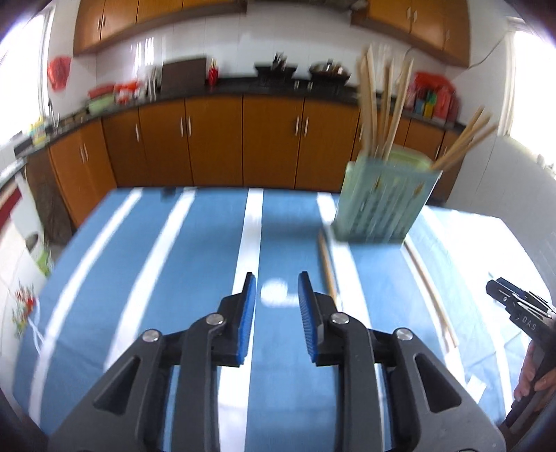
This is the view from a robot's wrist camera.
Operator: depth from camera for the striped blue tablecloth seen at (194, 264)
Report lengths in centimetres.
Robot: Measured from the camera, the striped blue tablecloth seen at (194, 264) is 26.7 cm away.
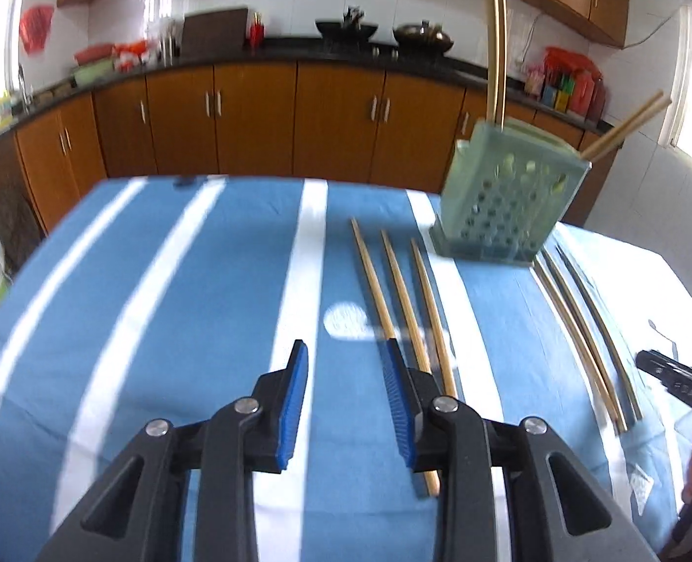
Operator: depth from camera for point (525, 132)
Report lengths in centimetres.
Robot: Measured from the camera, point (525, 132) is 24.5 cm away.
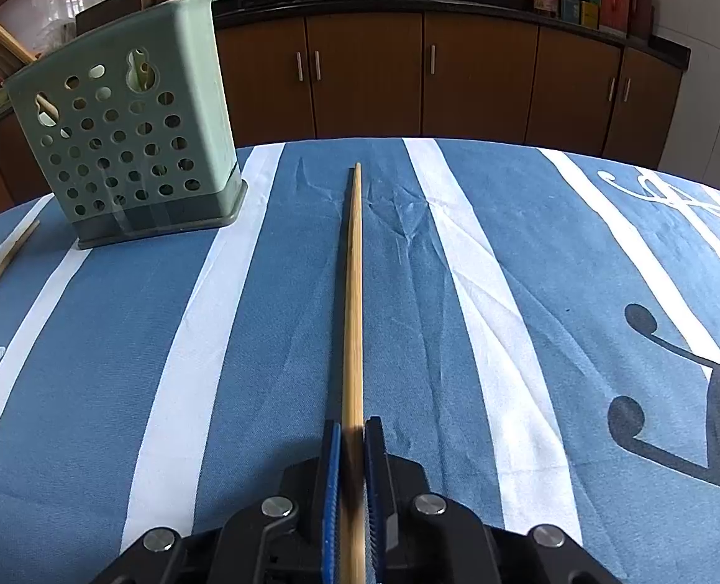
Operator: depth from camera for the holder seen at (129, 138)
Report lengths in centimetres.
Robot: Measured from the camera, the holder seen at (129, 138) is 18.1 cm away.
